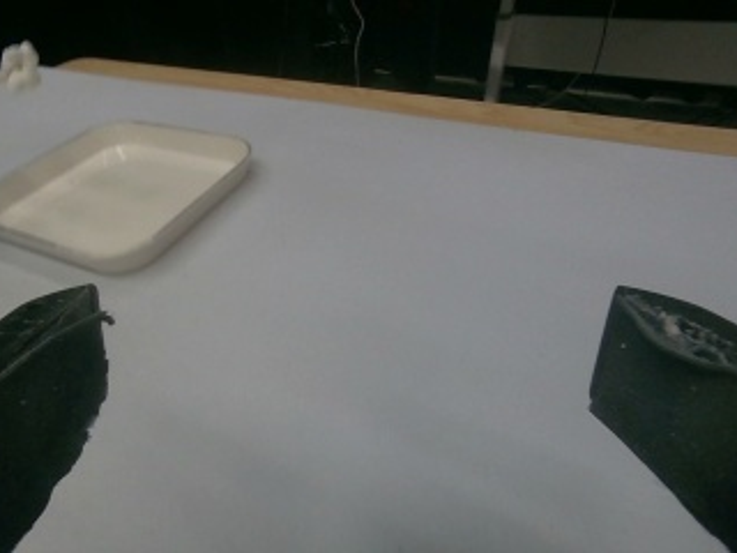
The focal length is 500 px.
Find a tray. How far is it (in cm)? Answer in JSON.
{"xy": [201, 208], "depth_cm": 30.8}
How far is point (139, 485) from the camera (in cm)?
18.4
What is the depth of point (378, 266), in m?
0.27
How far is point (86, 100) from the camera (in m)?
0.51
